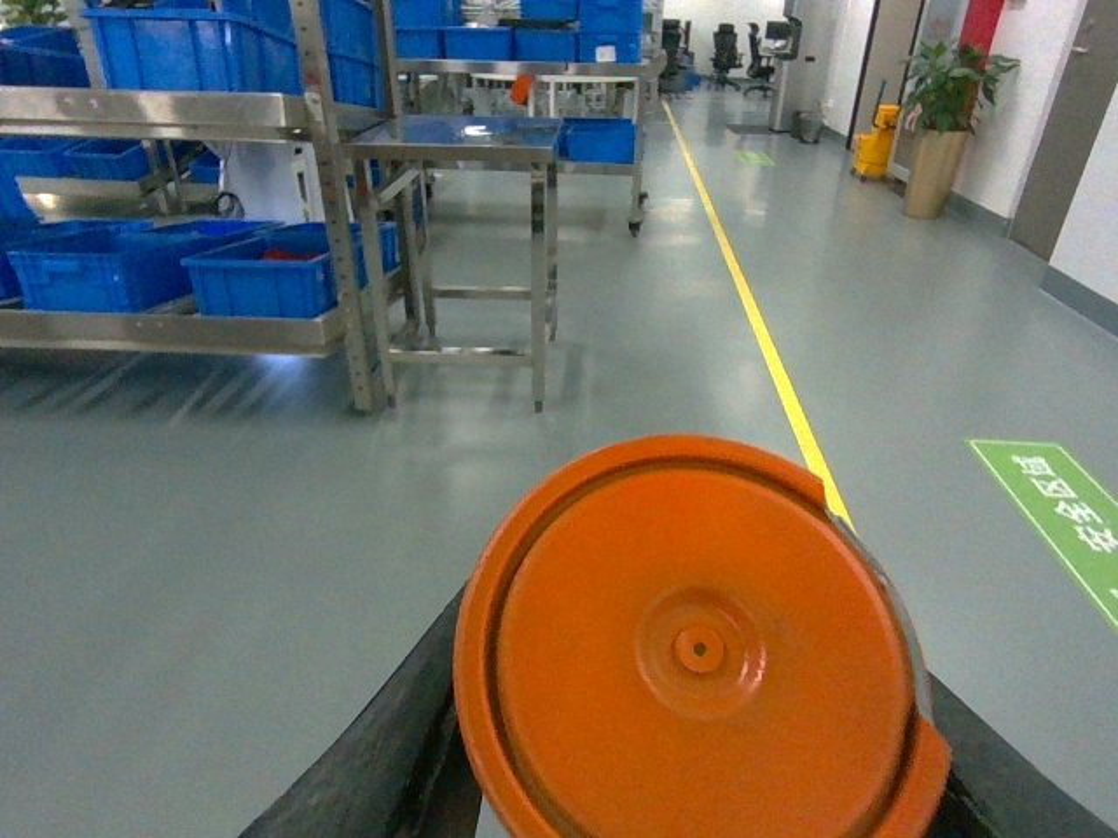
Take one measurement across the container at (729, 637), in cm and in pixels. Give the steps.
Actual size ≈ 4.5 cm
Edges: (456, 637), (914, 637)
Size in pixels = 914 - 456 = 458 px
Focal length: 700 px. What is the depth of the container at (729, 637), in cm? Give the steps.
Depth = focal length × actual size / size in pixels = 700 × 4.5 / 458 = 6.9 cm
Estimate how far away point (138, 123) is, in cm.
159.9
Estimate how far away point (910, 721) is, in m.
0.065
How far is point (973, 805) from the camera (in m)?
0.062
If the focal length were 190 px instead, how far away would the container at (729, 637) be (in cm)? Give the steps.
Depth = focal length × actual size / size in pixels = 190 × 4.5 / 458 = 1.9 cm
